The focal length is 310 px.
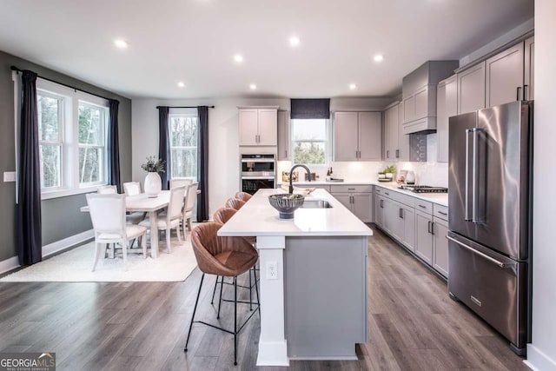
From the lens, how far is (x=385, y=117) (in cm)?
640

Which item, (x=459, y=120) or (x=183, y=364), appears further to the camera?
(x=459, y=120)

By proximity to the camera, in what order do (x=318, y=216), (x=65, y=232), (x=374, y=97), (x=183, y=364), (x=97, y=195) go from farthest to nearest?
(x=374, y=97), (x=65, y=232), (x=97, y=195), (x=318, y=216), (x=183, y=364)

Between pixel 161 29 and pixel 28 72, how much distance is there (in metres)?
2.18

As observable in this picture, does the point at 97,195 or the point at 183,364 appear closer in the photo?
the point at 183,364

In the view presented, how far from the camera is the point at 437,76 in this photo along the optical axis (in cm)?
433

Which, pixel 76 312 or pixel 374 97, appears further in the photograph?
pixel 374 97

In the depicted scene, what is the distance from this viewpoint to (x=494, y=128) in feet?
7.67

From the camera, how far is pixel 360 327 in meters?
2.12

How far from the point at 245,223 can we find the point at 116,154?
485 centimetres

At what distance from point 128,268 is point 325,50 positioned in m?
3.67

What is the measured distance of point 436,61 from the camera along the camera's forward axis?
432 cm

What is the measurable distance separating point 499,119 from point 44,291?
443 cm

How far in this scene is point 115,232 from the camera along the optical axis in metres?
3.86

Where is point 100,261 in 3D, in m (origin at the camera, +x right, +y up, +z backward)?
(-2.38, -1.02, -4.20)

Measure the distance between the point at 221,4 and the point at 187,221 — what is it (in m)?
3.88

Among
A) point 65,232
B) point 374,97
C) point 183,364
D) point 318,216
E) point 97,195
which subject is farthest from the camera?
point 374,97

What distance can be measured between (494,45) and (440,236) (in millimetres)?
2312

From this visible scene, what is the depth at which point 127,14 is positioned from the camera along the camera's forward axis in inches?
117

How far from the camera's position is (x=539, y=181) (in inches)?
78.8

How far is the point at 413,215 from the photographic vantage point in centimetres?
425

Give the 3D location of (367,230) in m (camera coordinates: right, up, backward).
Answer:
(0.58, -0.30, -2.05)

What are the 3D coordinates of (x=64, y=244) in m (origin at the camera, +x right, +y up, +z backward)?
(-3.35, -0.93, -4.92)
